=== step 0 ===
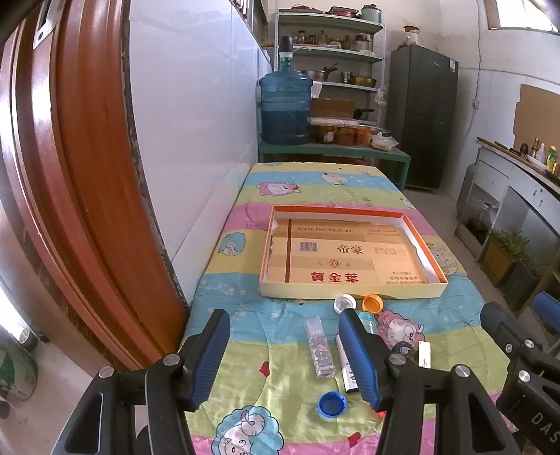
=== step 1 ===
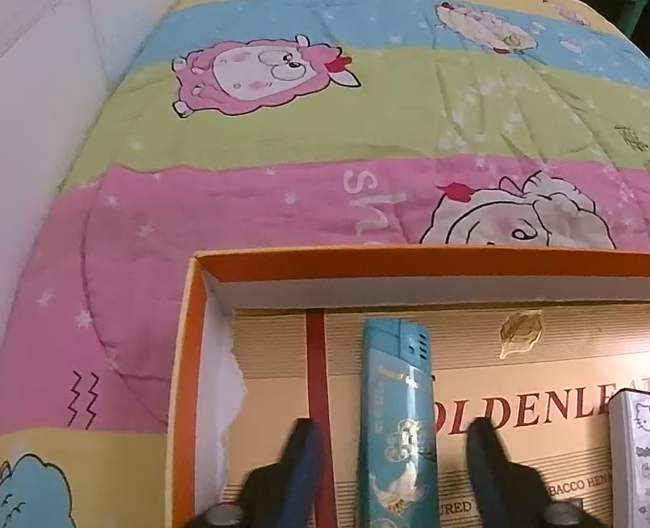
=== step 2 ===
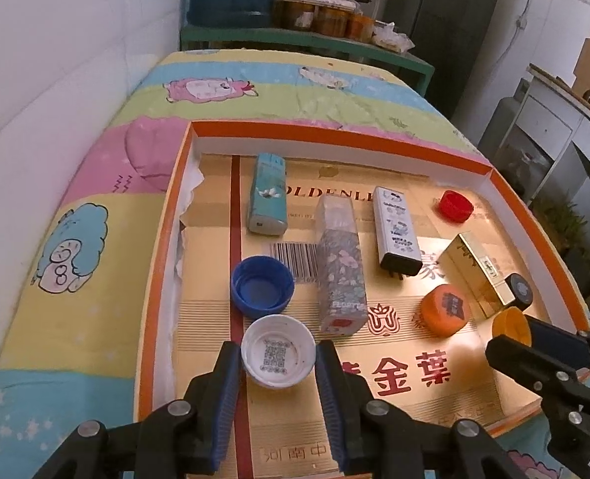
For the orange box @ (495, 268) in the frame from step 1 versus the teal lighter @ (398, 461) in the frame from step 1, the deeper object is the orange box.
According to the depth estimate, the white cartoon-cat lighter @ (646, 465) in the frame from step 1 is 10 cm from the camera.
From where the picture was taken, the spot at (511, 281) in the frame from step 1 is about 14 cm away.
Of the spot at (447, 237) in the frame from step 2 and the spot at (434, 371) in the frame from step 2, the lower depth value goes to the spot at (434, 371) in the frame from step 2.
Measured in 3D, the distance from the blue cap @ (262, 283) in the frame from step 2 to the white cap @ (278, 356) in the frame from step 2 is 4 cm.
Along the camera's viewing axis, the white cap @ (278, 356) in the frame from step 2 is 12 cm out.
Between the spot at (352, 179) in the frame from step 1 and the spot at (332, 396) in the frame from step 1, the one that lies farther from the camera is the spot at (352, 179) in the frame from step 1.
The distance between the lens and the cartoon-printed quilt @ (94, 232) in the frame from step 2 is 16 cm.
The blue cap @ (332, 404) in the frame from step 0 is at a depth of 19 cm.
